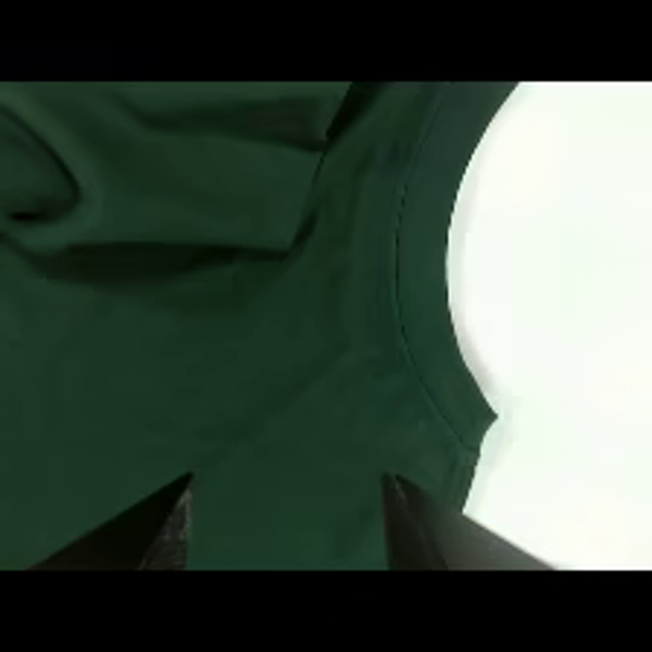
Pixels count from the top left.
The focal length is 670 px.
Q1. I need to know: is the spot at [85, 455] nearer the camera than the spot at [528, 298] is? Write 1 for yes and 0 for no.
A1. 0

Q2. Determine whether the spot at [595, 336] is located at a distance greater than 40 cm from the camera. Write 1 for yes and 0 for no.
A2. 0

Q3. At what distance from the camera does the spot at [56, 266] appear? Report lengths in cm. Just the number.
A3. 34.6

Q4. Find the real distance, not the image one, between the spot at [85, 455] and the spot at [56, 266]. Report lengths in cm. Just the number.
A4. 10.2

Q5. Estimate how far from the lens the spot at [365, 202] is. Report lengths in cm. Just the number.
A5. 32.2

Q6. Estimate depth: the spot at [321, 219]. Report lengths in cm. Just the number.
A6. 33.1

